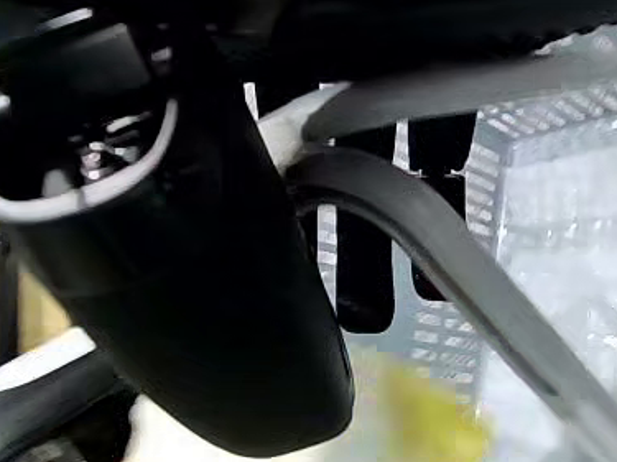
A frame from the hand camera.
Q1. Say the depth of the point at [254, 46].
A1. 65 mm from the camera.

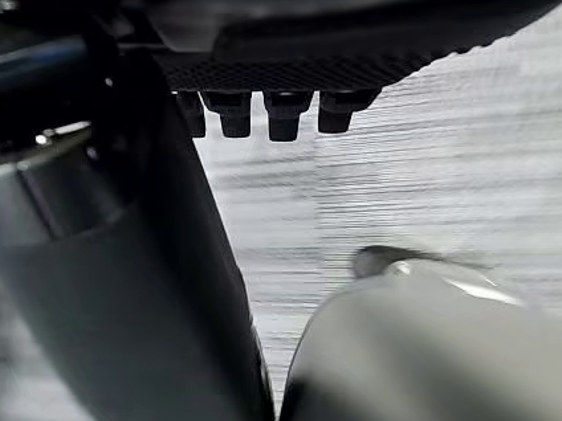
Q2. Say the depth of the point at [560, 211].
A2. 554 mm from the camera.

